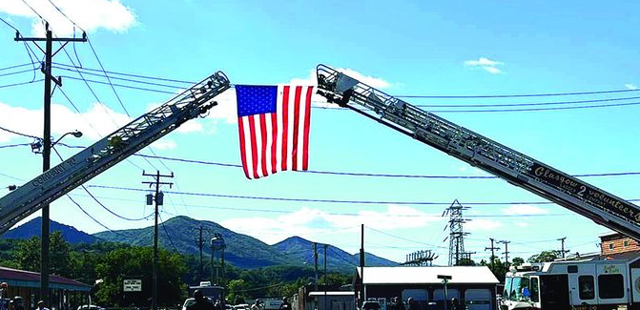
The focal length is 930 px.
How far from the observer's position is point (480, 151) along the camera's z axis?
28151 mm

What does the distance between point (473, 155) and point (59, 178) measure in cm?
1346

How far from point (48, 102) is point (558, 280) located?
23.3 meters

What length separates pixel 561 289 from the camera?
85.5ft

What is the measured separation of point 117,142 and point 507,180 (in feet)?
41.3

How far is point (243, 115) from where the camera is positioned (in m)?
30.2

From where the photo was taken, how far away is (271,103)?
30267mm

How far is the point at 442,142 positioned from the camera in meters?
28.2

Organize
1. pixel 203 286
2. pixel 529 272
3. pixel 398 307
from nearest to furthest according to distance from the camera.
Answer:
pixel 529 272 → pixel 398 307 → pixel 203 286

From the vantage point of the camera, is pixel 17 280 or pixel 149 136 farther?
pixel 17 280

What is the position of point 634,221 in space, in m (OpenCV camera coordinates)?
(9.30, 1.97, 27.51)

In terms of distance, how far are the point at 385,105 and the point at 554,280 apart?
7193mm

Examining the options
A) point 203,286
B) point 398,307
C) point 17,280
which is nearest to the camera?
point 398,307

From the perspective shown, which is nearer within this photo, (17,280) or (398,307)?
(398,307)

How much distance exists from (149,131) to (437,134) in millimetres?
9517

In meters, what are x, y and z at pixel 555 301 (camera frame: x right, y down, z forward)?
(6.58, 4.10, 26.03)

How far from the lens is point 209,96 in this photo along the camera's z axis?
3091 cm

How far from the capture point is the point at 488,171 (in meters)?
28.2

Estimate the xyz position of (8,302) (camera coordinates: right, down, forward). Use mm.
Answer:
(-9813, 4650, 29473)

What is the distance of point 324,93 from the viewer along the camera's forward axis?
29.6 m

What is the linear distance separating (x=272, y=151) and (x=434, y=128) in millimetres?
5494

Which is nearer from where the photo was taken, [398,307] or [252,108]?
[252,108]

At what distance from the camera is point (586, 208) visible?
1096 inches
